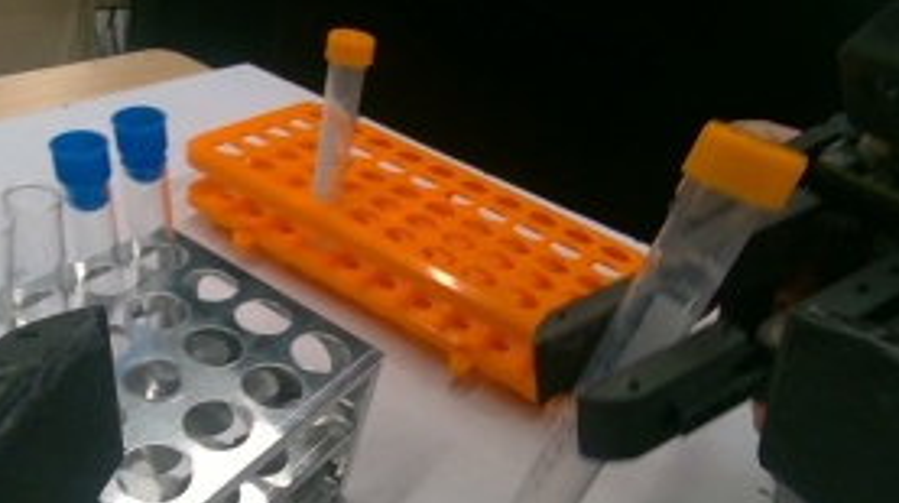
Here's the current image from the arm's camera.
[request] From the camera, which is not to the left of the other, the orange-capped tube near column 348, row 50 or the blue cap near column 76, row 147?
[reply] the orange-capped tube
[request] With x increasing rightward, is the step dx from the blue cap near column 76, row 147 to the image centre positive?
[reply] yes
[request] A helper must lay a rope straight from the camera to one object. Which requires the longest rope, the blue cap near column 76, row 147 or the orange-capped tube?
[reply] the orange-capped tube
